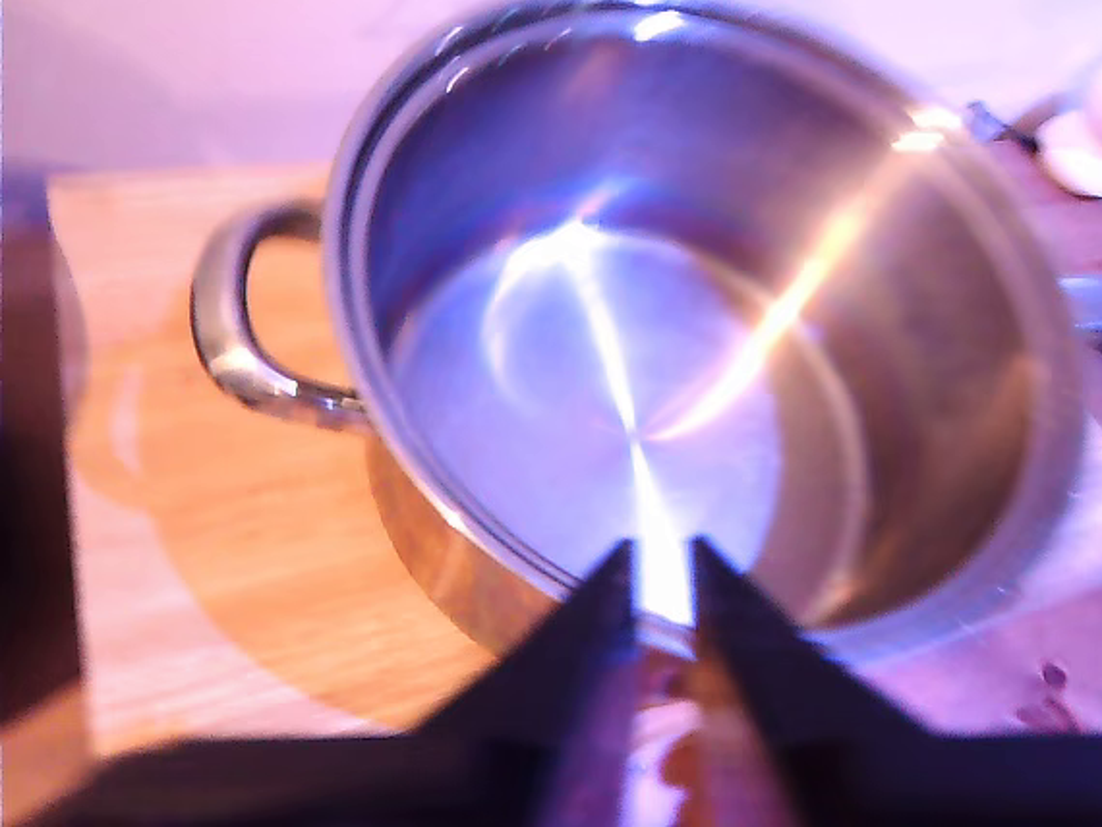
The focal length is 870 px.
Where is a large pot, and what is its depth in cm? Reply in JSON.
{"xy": [671, 277], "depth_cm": 39.0}
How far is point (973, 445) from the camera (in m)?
0.30
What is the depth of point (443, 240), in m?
0.32
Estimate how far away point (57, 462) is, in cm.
40.4
